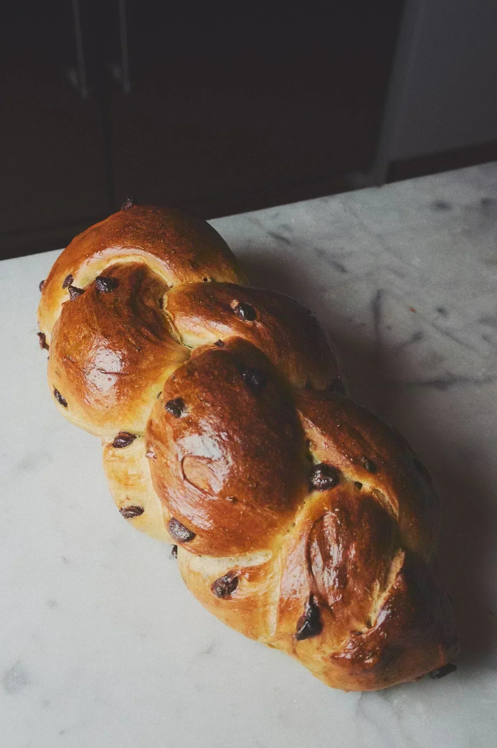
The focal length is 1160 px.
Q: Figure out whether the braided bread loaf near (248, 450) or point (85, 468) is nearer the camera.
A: The braided bread loaf near (248, 450)
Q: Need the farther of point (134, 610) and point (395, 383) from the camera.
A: Point (395, 383)
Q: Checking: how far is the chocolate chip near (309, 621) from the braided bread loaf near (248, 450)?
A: 7.0 cm
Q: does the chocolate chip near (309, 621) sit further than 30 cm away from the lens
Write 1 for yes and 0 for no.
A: 1
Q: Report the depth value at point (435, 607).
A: 46.3 cm
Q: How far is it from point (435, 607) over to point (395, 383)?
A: 17.0 cm
